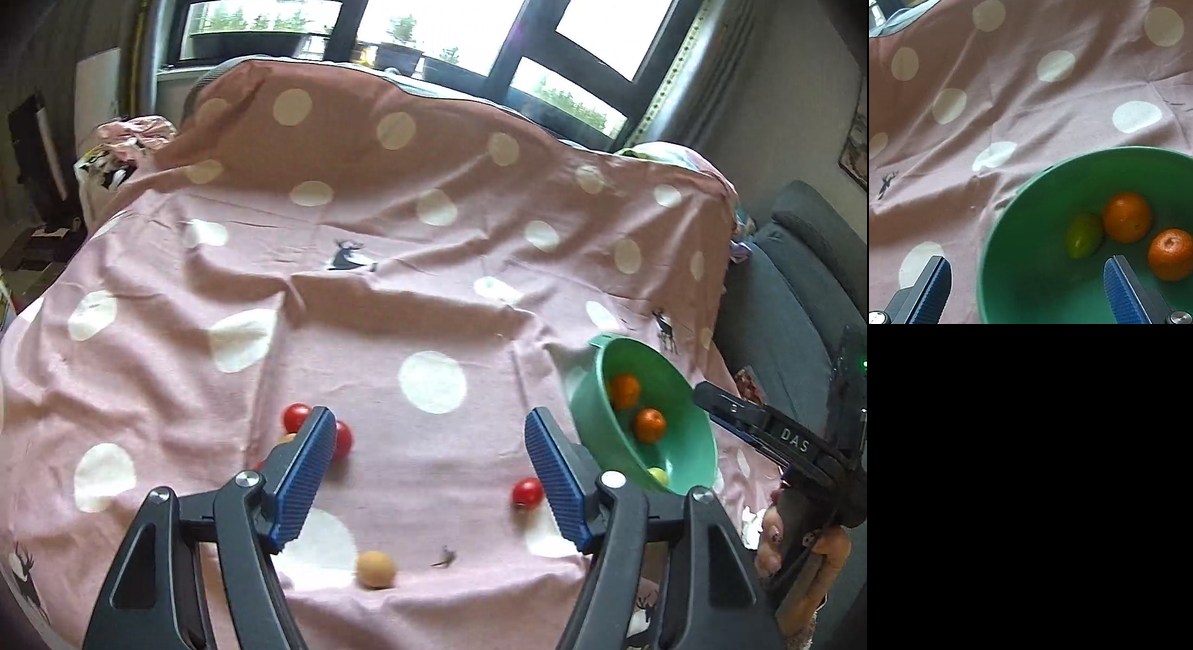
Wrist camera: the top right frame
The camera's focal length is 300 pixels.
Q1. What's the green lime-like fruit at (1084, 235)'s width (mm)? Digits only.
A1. 35

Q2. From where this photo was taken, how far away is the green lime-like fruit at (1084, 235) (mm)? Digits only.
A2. 259

